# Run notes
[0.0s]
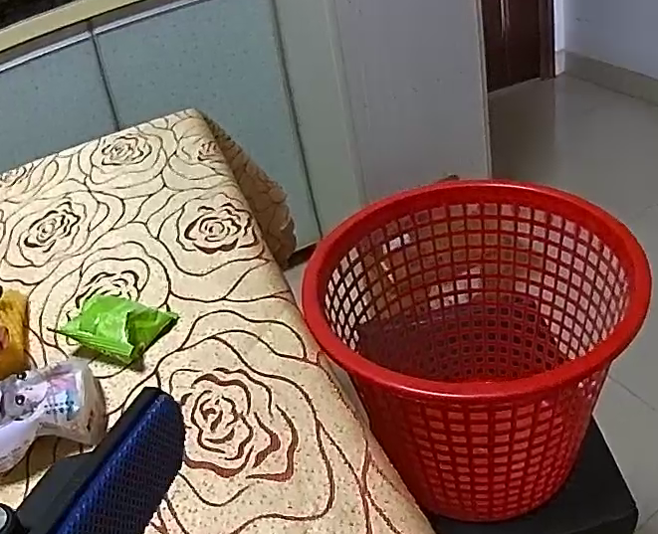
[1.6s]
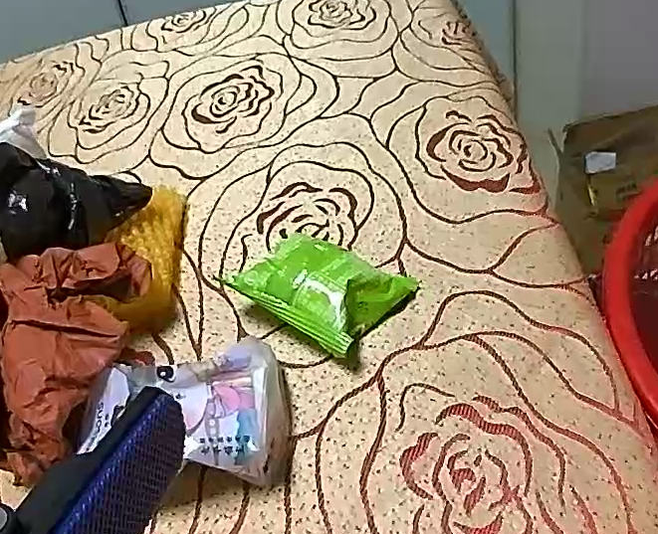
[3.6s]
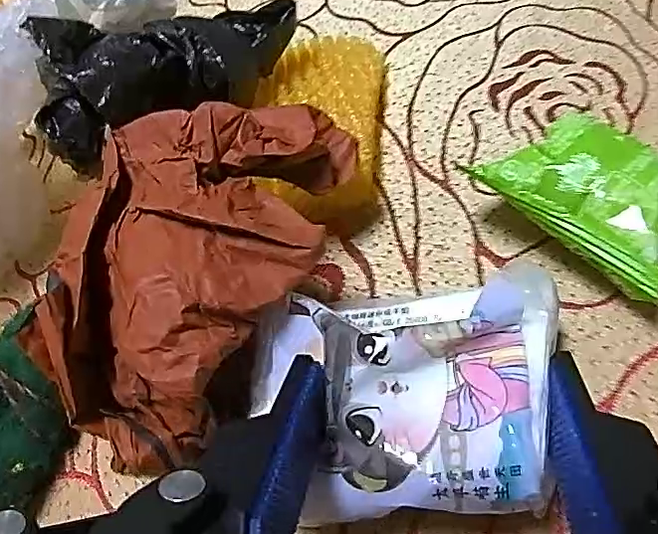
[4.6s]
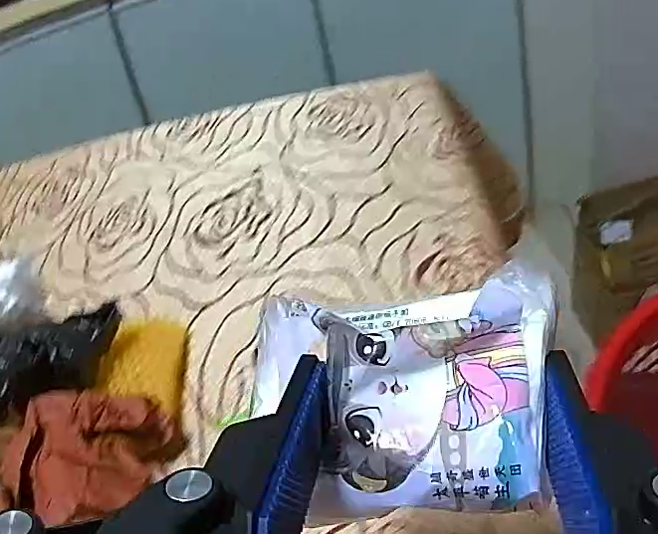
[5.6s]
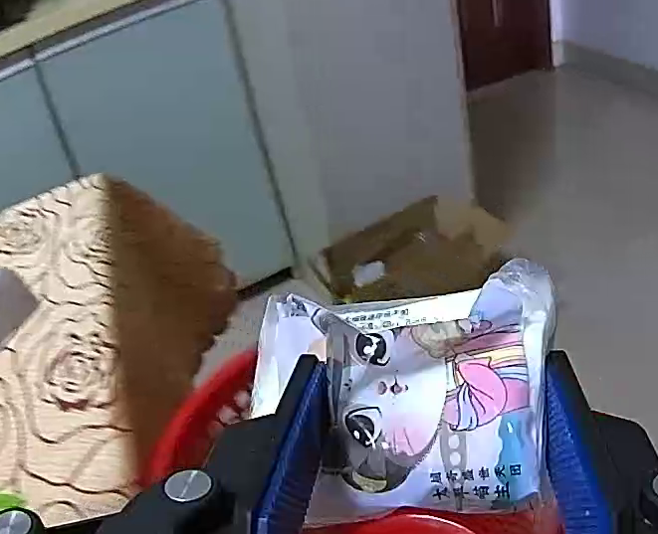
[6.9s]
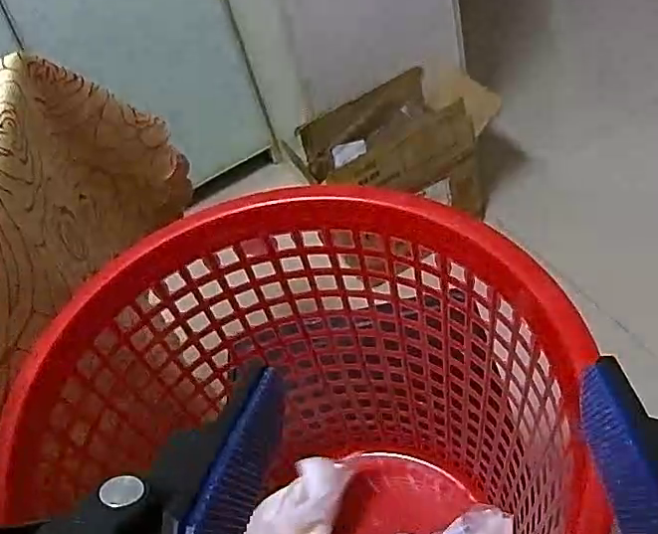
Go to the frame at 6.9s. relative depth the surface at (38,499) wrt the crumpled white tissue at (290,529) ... -4.3 in
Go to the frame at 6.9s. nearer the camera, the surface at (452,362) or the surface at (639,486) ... The surface at (639,486)
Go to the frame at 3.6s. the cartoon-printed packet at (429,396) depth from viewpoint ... 4.4 in
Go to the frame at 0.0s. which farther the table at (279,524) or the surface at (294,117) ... The surface at (294,117)
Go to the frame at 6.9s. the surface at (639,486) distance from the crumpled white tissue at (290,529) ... 9.9 in
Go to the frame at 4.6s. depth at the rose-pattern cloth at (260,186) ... 17.2 in
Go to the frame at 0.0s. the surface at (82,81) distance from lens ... 43.4 in
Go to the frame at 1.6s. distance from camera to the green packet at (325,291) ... 8.7 in
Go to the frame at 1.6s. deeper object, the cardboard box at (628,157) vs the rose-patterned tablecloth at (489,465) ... The cardboard box
